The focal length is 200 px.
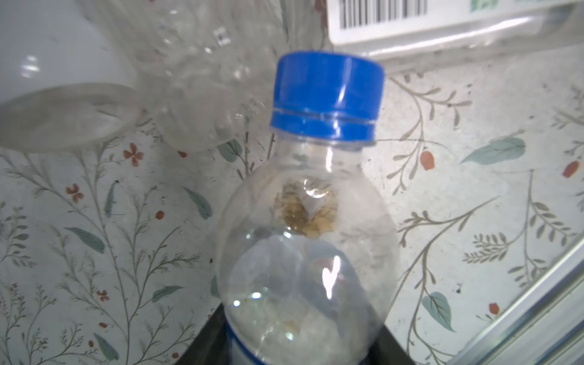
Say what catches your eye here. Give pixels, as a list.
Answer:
- clear blue-capped bottle (327, 98)

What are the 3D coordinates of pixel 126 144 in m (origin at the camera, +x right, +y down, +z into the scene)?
(-0.112, -0.024, 0.139)

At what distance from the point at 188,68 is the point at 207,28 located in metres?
0.012

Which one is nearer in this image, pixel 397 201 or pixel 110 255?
pixel 397 201

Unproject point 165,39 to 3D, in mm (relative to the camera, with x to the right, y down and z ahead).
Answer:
(-38, -40, 62)

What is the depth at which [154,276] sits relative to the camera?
0.541 ft

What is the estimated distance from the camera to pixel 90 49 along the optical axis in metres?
0.083

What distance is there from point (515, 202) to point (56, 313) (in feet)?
1.220

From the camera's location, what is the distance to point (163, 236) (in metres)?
0.154

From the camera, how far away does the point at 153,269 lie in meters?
0.163

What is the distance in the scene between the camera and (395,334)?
0.149 metres

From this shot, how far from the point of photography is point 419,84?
10.8cm

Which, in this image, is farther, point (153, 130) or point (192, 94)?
point (153, 130)

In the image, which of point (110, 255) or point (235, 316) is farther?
point (110, 255)

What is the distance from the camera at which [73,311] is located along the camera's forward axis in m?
0.188

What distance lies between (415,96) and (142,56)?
0.122 m

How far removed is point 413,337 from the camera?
0.485ft

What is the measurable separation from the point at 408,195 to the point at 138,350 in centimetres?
26.2
